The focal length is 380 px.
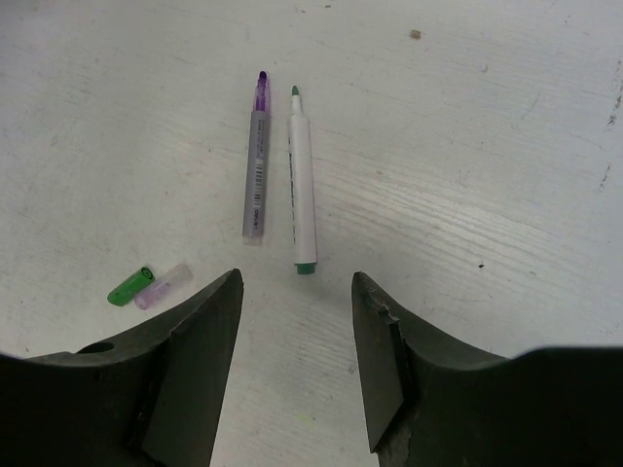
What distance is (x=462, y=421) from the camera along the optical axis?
52 mm

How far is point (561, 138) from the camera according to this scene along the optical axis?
202 mm

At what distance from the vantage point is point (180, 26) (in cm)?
24.9

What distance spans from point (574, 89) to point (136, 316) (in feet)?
0.97

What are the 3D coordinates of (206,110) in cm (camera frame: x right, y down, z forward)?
(-6.8, -8.3, 24.5)

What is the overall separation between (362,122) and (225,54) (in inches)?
3.94

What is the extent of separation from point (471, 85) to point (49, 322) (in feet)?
1.05

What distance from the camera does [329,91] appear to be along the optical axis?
228 millimetres

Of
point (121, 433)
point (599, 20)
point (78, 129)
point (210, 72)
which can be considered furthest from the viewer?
point (78, 129)

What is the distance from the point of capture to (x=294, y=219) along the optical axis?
0.759 ft

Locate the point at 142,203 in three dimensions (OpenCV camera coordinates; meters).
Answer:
(-0.114, -0.024, 0.255)

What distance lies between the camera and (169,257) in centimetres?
25.0

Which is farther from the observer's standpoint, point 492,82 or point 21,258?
point 21,258

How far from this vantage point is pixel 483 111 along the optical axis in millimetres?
210

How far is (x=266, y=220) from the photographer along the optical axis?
0.24 m

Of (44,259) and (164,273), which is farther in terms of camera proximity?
(44,259)

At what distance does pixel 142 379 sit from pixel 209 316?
4.1 cm
